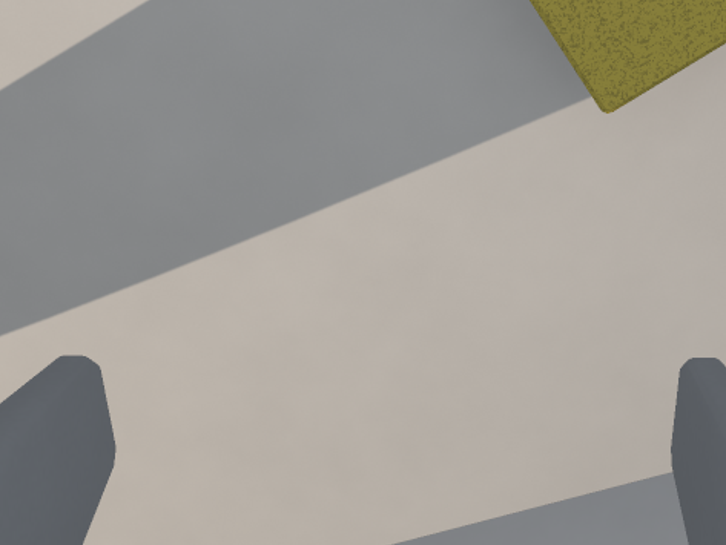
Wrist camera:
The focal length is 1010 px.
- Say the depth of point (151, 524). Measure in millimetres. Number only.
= 478
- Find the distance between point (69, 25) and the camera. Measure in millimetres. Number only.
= 364
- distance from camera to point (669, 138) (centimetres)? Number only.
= 35.8
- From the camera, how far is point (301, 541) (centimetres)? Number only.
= 47.4
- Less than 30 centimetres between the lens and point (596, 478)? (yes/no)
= no
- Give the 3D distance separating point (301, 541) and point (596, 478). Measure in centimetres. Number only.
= 14.0
